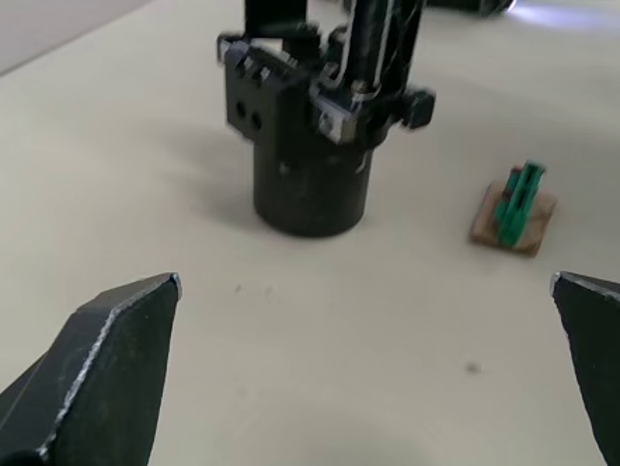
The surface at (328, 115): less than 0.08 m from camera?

no

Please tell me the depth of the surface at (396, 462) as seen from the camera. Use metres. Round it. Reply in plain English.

Approximately 0.14 m.

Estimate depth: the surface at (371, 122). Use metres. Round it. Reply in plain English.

Its depth is about 0.18 m.

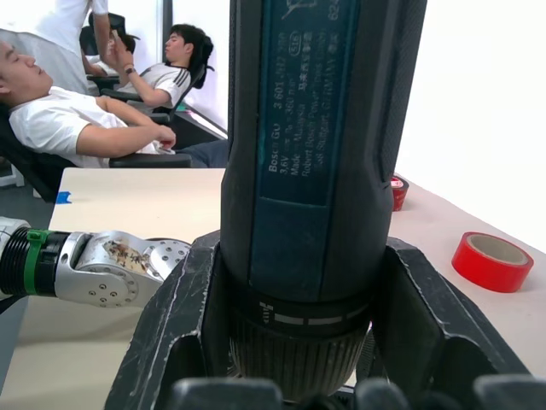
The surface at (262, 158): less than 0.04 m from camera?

no

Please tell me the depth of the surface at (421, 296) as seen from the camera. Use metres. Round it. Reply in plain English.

Approximately 0.06 m.

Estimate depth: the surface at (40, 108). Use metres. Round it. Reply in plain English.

Its depth is about 0.98 m.

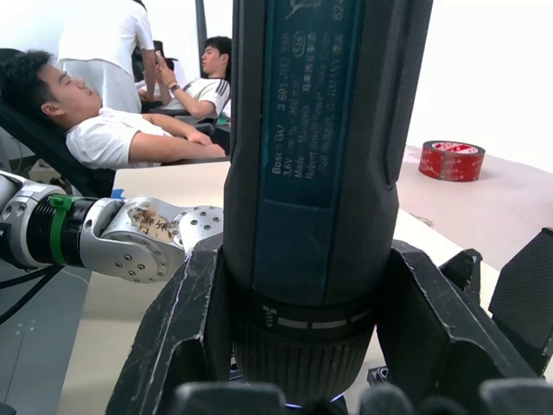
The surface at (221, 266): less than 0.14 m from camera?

yes

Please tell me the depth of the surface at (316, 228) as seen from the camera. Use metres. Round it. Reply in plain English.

Approximately 0.06 m.

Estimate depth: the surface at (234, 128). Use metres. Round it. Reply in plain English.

Its depth is about 0.06 m.

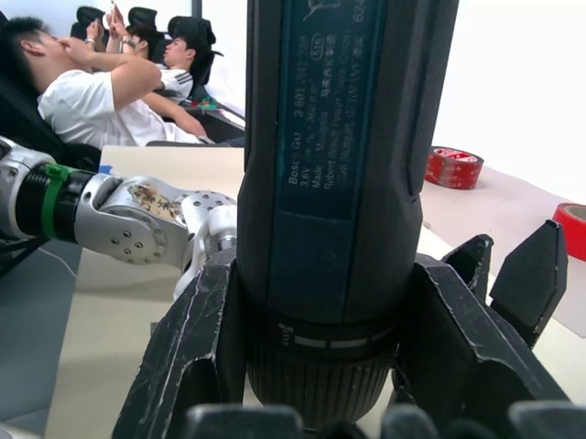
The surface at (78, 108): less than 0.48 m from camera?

no

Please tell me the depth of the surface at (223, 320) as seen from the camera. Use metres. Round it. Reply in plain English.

Approximately 0.06 m.

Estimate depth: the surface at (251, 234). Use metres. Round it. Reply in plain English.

Its depth is about 0.07 m.

